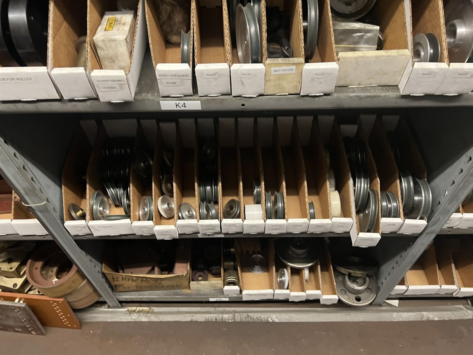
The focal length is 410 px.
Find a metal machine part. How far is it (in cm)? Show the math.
Position in the image: (247, 34)
Opposite edges: (244, 6), (250, 62)
Size in the image = sqrt((250 - 244)^2 + (62 - 6)^2) = 56 px
Actual size ≈ 9.9 cm
Distance = focal length * actual size / size in the image = 410 * 9.9 / 56 = 72.5 cm
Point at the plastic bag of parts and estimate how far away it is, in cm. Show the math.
Position in the image: (354, 35)
Opposite edges: (333, 31), (377, 40)
Size in the image = sqrt((377 - 333)^2 + (40 - 31)^2) = 45 px
Actual size ≈ 8.8 cm
Distance = focal length * actual size / size in the image = 410 * 8.8 / 45 = 80.2 cm
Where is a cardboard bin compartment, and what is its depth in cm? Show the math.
Position in the image: (250, 174)
Opposite edges: (247, 118), (254, 232)
Size in the image = sqrt((254 - 247)^2 + (232 - 118)^2) = 114 px
Actual size ≈ 31.6 cm
Distance = focal length * actual size / size in the image = 410 * 31.6 / 114 = 113.6 cm
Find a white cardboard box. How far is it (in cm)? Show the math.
Position in the image: (319, 78)
Opposite edges: (300, 90), (337, 66)
Size in the image = sqrt((337 - 300)^2 + (90 - 66)^2) = 44 px
Actual size ≈ 7.5 cm
Distance = focal length * actual size / size in the image = 410 * 7.5 / 44 = 69.9 cm
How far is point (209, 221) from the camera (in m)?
0.95
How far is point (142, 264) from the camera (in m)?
1.25
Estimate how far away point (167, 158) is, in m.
1.09
